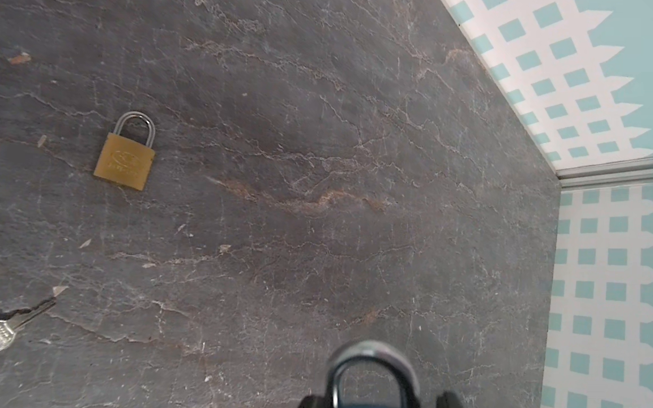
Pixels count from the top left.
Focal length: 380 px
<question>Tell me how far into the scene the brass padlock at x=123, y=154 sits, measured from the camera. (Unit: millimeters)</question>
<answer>230 millimeters.</answer>
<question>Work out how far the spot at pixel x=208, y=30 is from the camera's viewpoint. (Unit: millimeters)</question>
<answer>Approximately 276 millimeters.</answer>
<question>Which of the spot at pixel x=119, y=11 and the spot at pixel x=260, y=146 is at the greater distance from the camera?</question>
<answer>The spot at pixel x=260, y=146 is farther.</answer>
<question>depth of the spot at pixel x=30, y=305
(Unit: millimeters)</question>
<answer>The spot at pixel x=30, y=305 sits about 211 millimeters away.</answer>
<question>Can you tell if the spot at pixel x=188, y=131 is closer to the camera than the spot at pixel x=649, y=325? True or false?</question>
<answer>True</answer>
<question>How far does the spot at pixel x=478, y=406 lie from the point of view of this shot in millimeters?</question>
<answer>456 millimeters or so.</answer>
